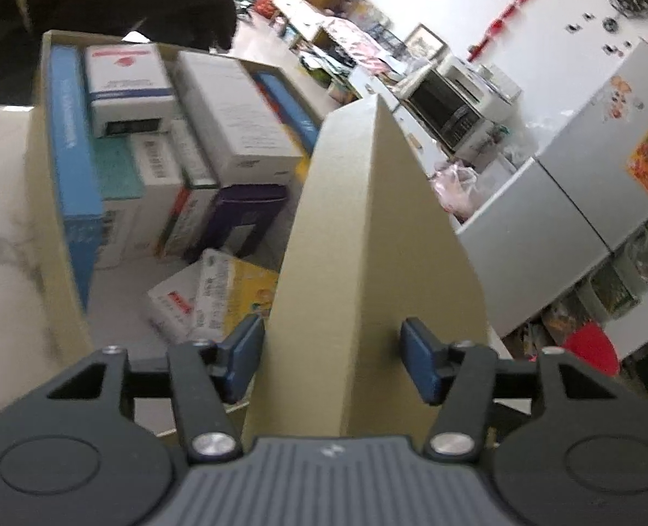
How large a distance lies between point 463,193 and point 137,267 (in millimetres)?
1894

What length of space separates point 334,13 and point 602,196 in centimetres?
264.6

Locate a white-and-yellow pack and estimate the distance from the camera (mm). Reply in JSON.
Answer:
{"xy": [210, 298], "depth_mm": 256}

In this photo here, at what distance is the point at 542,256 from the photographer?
1.568 metres

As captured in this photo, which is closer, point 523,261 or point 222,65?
point 222,65

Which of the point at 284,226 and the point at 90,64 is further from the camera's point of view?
the point at 284,226

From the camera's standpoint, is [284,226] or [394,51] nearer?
[284,226]

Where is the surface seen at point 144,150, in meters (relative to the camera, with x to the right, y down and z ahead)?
(-0.123, -0.075, 0.252)

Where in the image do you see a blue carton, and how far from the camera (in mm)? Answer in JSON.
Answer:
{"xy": [74, 167], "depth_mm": 177}

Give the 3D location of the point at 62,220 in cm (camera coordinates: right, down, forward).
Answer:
(-11.9, -1.7, 15.8)

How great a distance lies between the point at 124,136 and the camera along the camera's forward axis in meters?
0.248

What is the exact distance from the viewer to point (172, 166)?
258 mm

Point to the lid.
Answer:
(374,249)

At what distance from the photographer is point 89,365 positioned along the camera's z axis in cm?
8.4

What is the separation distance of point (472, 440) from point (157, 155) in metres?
0.260

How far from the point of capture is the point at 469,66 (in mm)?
1945

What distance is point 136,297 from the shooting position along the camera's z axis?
0.271m

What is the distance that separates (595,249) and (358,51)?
1.992 meters

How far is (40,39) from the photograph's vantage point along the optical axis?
577 mm

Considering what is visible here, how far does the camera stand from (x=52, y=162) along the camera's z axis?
0.168m
